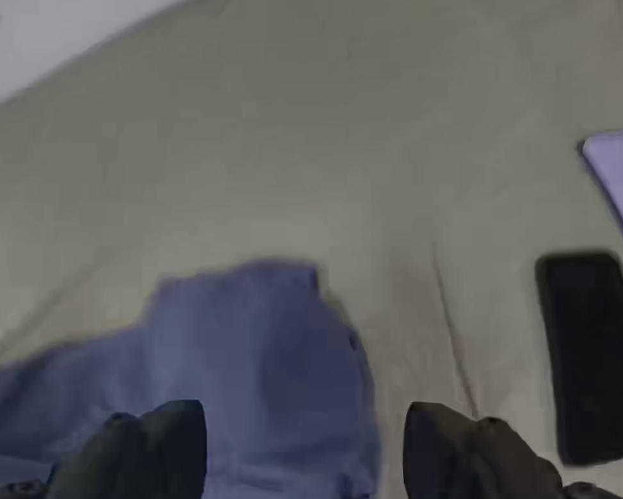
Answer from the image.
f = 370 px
**Question:** At what distance from the camera does point column 185, row 294 appear in cm? Digits only.
**Answer:** 25

**Question:** how far away is point column 615, row 278 from the camera in this shot
I need it in cm. Digits only.
**Answer:** 21

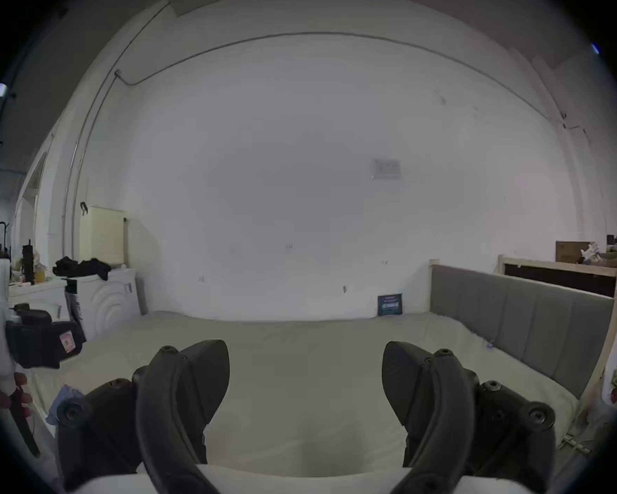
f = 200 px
**Question:** At what distance from the camera does point column 358, row 199 appear in cm? Digits only.
**Answer:** 122

**Question:** how far away is point column 397, row 175 from the camera in this shot
I need it in cm. Digits only.
**Answer:** 121

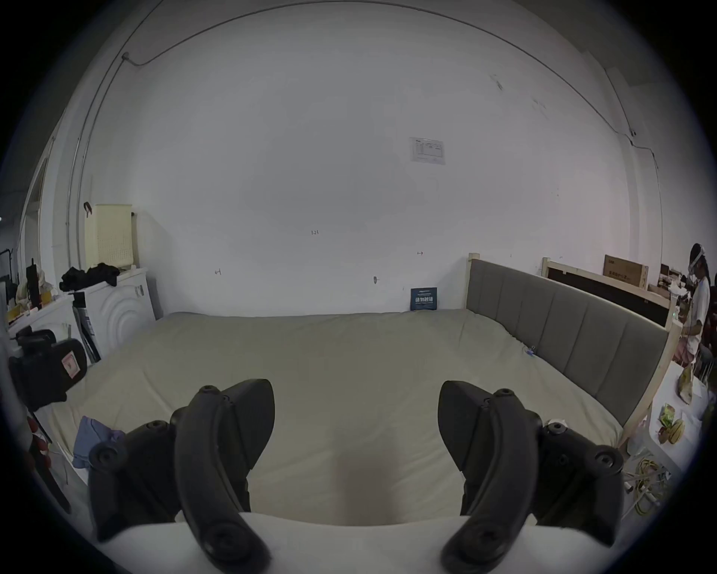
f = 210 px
**Question:** At what distance from the camera does point column 223, row 181 appear in cm? Digits only.
**Answer:** 100

**Question:** how far away is point column 543, row 254 from the camera in this shot
I need it in cm. Digits only.
**Answer:** 129

